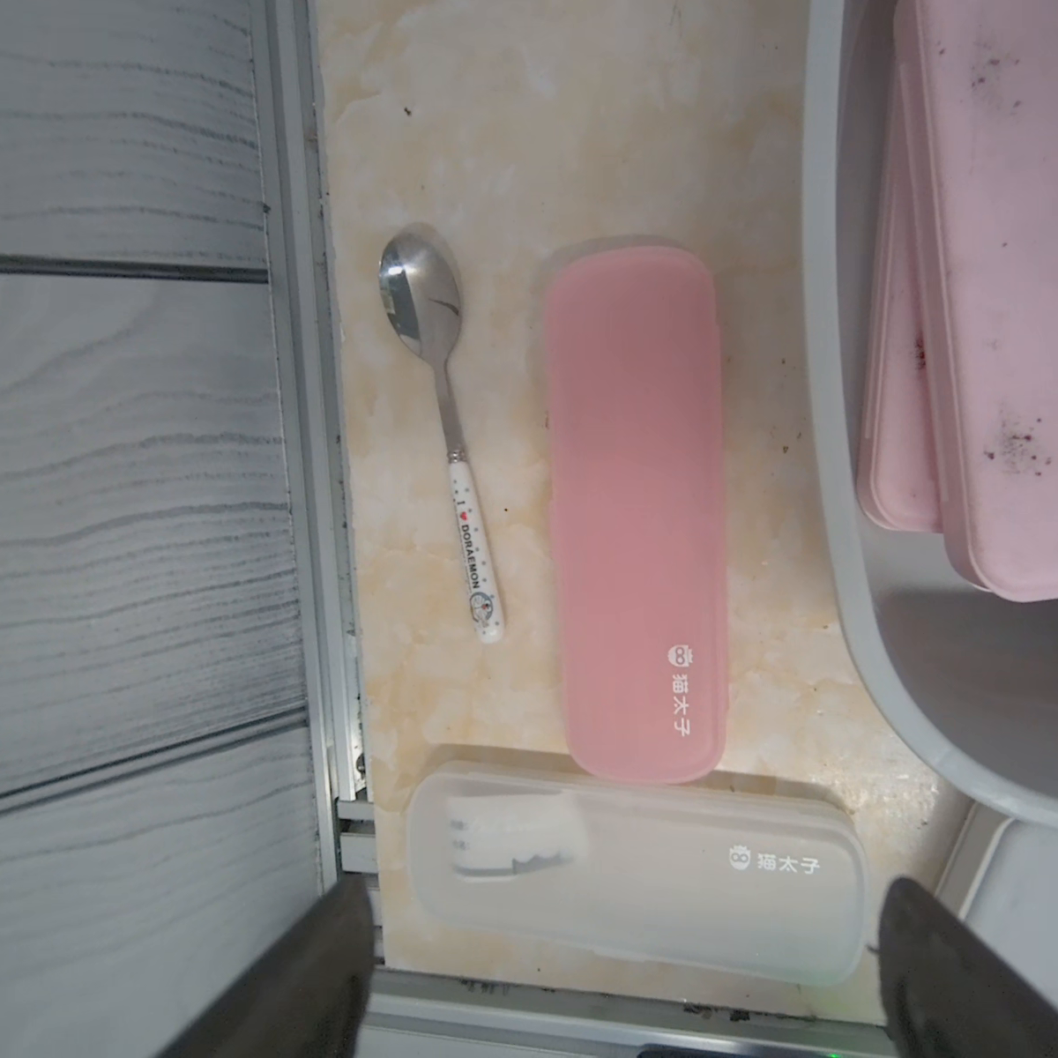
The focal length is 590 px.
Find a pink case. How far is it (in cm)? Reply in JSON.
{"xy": [634, 513], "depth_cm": 25.3}
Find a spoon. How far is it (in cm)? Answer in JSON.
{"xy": [472, 533], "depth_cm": 27.8}
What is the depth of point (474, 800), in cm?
28.8
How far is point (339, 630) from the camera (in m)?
0.327
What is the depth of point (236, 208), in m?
0.316
